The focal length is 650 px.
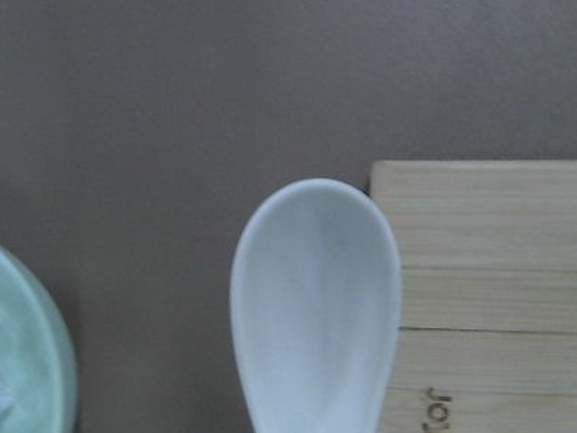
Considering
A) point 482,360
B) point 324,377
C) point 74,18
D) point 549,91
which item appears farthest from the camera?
point 74,18

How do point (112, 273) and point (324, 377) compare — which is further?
point (112, 273)

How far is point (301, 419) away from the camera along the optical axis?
153 millimetres

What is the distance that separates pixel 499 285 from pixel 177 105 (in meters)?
0.149

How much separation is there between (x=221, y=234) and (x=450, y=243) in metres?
0.092

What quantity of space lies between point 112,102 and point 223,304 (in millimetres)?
100

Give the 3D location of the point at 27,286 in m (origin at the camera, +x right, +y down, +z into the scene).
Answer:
(-0.088, 0.024, 0.215)

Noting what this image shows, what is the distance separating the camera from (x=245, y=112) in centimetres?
27.4

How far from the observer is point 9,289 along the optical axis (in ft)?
0.834

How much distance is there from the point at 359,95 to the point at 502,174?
0.066 meters

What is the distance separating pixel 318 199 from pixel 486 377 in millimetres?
102

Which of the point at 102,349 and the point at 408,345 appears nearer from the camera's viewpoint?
the point at 408,345

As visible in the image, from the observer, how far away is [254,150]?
272mm

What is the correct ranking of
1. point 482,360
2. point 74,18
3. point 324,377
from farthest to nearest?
point 74,18
point 482,360
point 324,377

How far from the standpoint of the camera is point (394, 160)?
0.825ft

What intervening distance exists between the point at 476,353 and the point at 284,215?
10.1cm

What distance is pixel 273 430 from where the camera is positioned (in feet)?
0.498

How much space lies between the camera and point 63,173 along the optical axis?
27.8 cm

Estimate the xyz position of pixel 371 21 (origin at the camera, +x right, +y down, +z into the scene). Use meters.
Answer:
(0.034, -0.081, 0.273)

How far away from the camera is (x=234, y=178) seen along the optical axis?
0.271 meters

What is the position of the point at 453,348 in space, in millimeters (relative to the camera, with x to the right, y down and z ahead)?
(60, 48, 239)

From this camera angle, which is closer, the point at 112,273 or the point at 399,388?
the point at 399,388

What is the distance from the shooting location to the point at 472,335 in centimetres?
23.9
